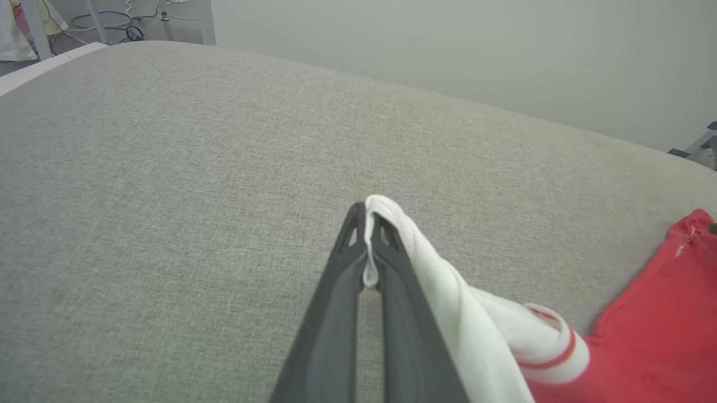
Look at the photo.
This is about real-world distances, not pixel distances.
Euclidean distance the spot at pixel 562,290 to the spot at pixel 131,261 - 0.27 metres
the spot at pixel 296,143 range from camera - 0.23 metres
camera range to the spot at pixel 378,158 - 0.24 metres
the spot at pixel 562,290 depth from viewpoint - 0.18 metres
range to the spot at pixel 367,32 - 0.54 metres
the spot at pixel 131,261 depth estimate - 0.15 metres
